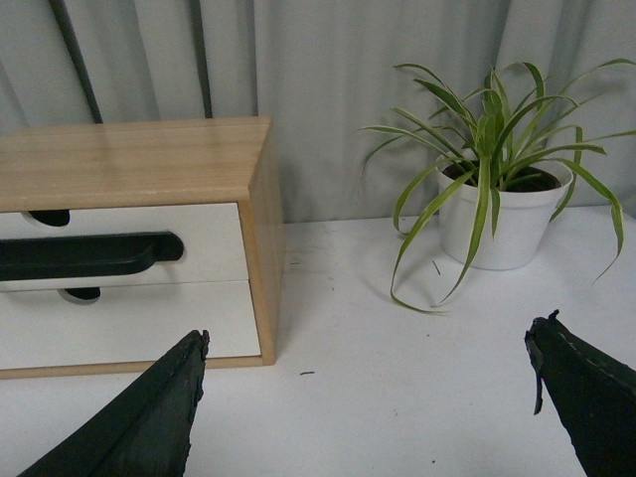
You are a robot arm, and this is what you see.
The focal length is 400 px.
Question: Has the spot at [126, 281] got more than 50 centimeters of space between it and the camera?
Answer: no

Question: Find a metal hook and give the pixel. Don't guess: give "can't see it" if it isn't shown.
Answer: can't see it

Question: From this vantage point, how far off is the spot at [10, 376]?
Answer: 43.7 centimeters

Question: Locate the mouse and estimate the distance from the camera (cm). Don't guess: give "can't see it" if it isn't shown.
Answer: can't see it

